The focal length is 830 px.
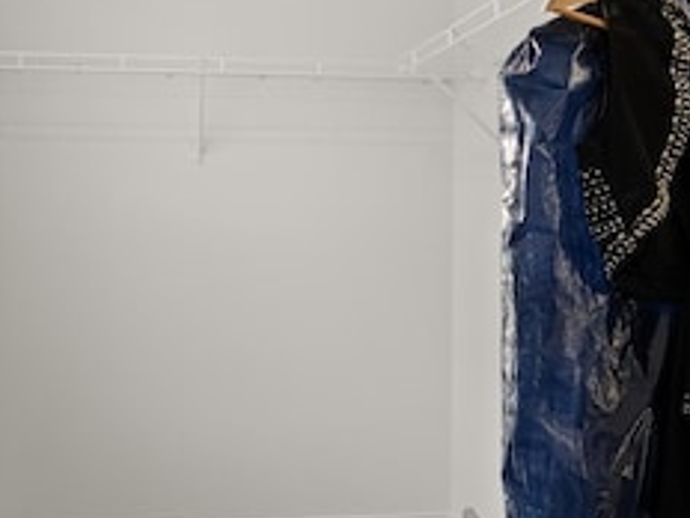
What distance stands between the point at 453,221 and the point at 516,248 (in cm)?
203

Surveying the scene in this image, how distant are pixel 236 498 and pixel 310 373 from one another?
526 millimetres

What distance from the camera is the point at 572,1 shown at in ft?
3.82

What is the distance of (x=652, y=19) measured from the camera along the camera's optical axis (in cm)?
110

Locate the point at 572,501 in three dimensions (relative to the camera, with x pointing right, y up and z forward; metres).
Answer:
(0.29, -0.31, 1.13)

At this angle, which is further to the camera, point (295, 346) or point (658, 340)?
point (295, 346)

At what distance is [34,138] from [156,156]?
434 mm

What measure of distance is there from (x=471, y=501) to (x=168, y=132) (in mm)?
1677

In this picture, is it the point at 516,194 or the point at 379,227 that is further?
the point at 379,227

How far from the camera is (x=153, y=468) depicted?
2991 millimetres

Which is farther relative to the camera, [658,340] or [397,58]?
[397,58]

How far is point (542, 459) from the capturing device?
115cm

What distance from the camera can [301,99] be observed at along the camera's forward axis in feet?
9.93

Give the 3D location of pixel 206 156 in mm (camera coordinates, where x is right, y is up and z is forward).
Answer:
(-515, 378, 2963)

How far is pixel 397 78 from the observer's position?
3102 millimetres

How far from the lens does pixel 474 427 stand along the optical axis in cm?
298

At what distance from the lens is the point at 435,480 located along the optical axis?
3.24 metres

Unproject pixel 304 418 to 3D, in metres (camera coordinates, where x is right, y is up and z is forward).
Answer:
(-0.17, -0.58, 3.12)

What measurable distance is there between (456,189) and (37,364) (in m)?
1.66

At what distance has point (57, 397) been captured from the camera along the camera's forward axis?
2.92 m

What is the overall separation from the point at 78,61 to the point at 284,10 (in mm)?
769
